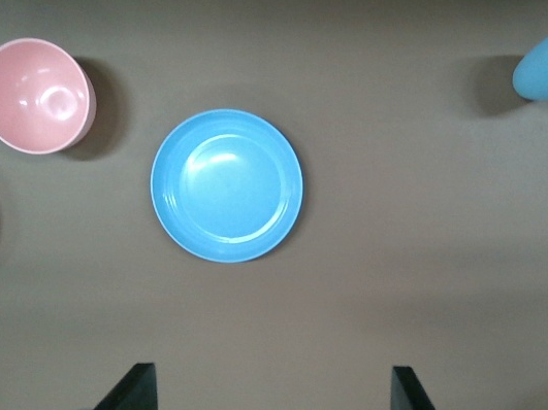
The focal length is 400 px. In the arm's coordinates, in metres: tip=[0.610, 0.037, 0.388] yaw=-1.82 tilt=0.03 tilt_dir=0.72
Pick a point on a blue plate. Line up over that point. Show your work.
Blue plate: pixel (226, 184)
Spot straight below the gripper: (300, 245)
Offset right in the image ≈ -0.098 m
Offset up in the image ≈ 0.084 m
Image right, in the arm's axes = (cos(yaw), sin(yaw)) = (cos(-1.82), sin(-1.82)) = (-0.247, -0.969)
Image up, in the arm's axes = (-sin(yaw), cos(yaw)) = (0.969, -0.247)
Move = offset right * image right + offset up * image up = -0.098 * (-0.247, -0.969) + 0.084 * (0.969, -0.247) = (0.106, 0.074) m
New position = tip + move = (0.610, 0.037) + (0.106, 0.074) = (0.716, 0.111) m
Length of the move = sqrt(0.106^2 + 0.074^2) = 0.129 m
Lined up before the move (within 0.02 m)? 0.129 >= 0.02, so no
